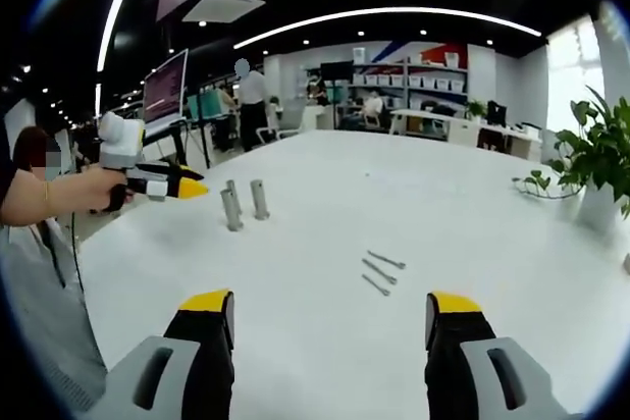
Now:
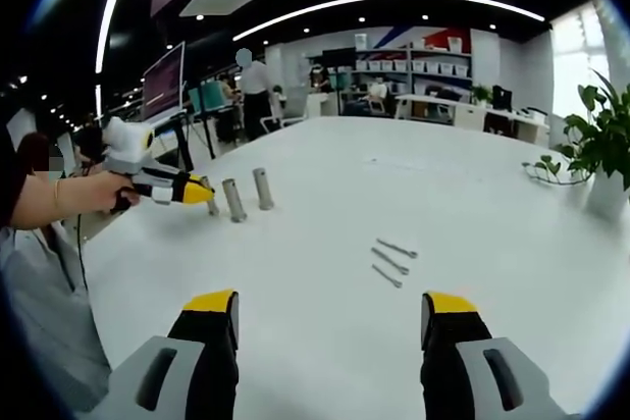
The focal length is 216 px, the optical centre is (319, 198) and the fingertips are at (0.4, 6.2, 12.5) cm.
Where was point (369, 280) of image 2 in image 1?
[359, 289]
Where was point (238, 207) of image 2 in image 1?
[234, 216]
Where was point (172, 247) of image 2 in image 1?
[169, 252]
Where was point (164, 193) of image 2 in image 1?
[159, 187]
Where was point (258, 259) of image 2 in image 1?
[253, 266]
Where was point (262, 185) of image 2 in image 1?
[259, 195]
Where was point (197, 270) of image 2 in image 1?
[192, 275]
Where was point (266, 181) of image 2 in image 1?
[263, 193]
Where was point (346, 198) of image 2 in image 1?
[339, 210]
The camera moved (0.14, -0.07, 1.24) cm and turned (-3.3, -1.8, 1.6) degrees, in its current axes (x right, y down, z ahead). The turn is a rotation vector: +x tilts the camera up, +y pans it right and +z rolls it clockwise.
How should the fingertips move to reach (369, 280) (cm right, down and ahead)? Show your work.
In image 1: (359, 289)
Lens distortion: small
With the camera's turn undone = (359, 289) rotated by (3.3, 1.8, -1.6) degrees = (367, 274)
Disparity in y = 274 − 280 = -6 px, too small to triangulate
Depth by eye ≈ 20.1 cm
Right of the camera ≈ 5.0 cm
Down from the camera ≈ 8.2 cm
From the fingertips = (right, down, depth) − fingertips = (5.0, 8.2, 20.1) − (0.4, 6.2, 12.5) = (4.6, 2.0, 7.6) cm
Between the fingers? no
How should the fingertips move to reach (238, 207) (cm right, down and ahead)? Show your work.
In image 1: (234, 216)
Lens distortion: small
With the camera's turn undone = (234, 216) rotated by (3.3, 1.8, -1.6) degrees = (242, 206)
Disparity in x = 242 − 238 = 4 px, too small to triangulate
Depth by eye ≈ 30.2 cm
Right of the camera ≈ -12.0 cm
Down from the camera ≈ 1.3 cm
From the fingertips = (right, down, depth) − fingertips = (-12.0, 1.3, 30.2) − (0.4, 6.2, 12.5) = (-12.4, -4.9, 17.7) cm
Between the fingers? no
